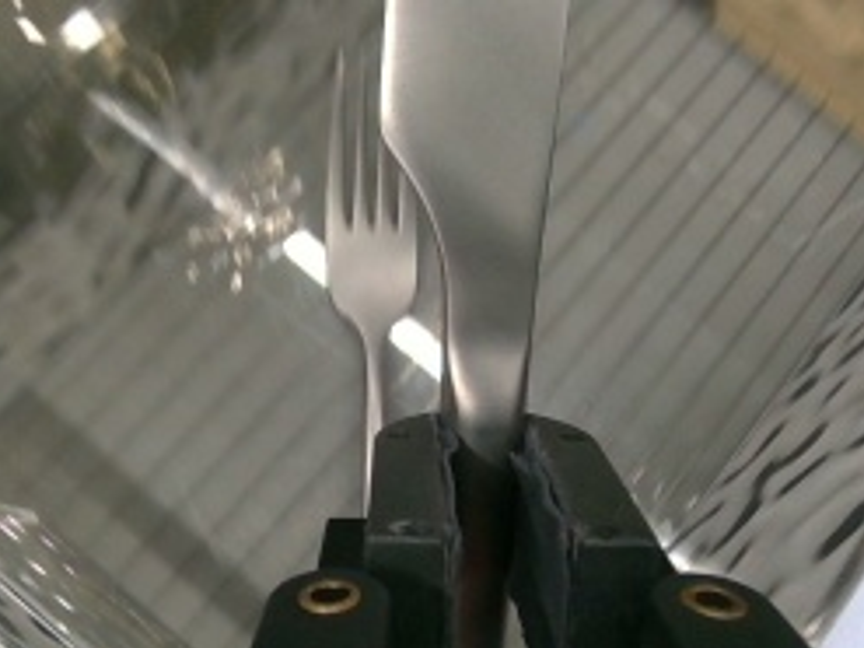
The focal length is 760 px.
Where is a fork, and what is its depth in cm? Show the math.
Position in the image: (372, 201)
Edge pixels: (330, 280), (414, 280)
Size in pixels = 414 − 330 = 84 px
Physical size ≈ 2.2 cm
Depth = focal length × physical size / size in pixels = 760 × 2.2 / 84 = 19.9 cm
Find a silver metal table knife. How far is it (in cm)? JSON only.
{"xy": [470, 50], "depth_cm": 8.3}
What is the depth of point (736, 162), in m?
0.217
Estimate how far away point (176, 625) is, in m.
0.182
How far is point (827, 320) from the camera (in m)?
0.212
